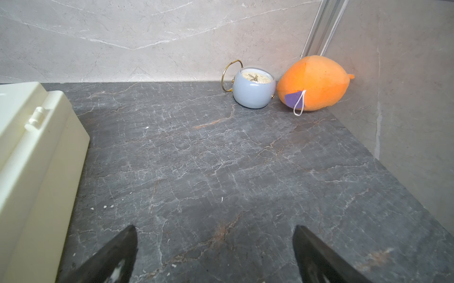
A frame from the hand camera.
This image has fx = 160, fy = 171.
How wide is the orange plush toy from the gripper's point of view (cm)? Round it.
10 cm.
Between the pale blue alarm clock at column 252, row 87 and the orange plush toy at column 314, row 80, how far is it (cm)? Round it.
10 cm.
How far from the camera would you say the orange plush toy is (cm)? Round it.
27 cm.
